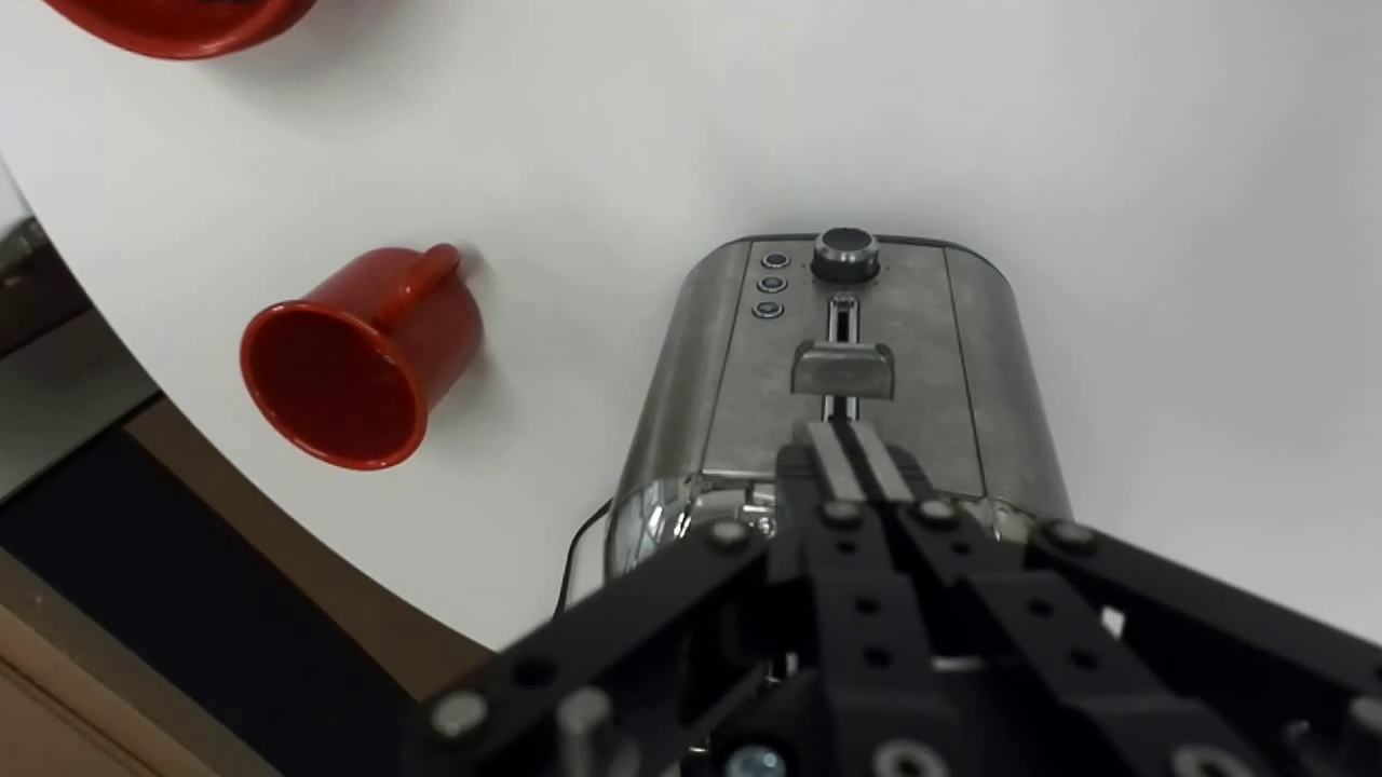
gripper aperture needed for the knob?
[a] 56 mm
[b] 25 mm
[b] 25 mm

